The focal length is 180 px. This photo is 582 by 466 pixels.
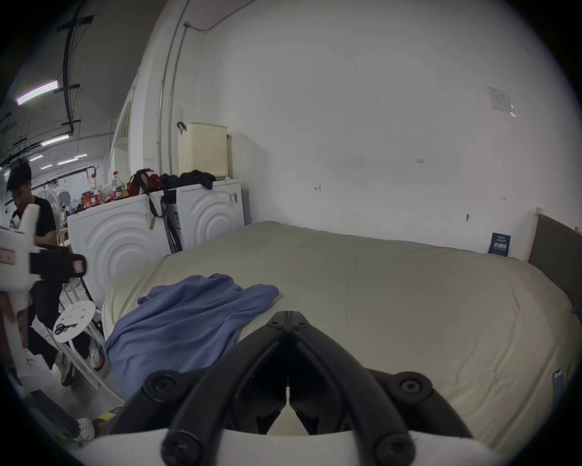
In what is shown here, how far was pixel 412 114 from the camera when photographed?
0.71 m

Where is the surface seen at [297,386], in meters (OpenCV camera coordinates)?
(0.004, 0.090, 0.079)

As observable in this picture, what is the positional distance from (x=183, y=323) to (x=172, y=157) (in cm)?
181.8

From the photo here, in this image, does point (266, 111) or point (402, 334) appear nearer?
point (402, 334)

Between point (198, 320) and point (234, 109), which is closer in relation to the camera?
point (198, 320)

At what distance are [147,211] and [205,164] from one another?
2.143 ft

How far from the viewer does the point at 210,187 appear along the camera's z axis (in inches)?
41.75

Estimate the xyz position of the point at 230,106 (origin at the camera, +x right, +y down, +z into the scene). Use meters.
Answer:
(-0.563, -1.180, 1.329)

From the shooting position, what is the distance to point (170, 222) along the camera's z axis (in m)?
0.92

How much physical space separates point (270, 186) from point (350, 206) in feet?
2.07

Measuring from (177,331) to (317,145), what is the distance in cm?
118.4

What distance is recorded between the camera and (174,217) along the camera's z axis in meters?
0.93

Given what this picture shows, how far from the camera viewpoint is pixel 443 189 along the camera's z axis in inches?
29.16

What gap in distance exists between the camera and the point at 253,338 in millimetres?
75

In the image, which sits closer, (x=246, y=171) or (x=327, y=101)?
(x=327, y=101)

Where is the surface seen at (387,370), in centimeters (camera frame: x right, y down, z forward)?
(18.4, 26.1, 24.0)

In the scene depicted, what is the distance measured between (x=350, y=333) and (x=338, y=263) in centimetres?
35.2

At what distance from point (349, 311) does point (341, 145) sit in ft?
3.12

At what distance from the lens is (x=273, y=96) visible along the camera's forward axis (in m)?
1.10

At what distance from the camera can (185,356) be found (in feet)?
0.90

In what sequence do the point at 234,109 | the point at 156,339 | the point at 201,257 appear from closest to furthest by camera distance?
the point at 156,339 < the point at 201,257 < the point at 234,109

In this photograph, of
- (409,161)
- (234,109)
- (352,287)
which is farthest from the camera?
(234,109)

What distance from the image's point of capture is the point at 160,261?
697 millimetres
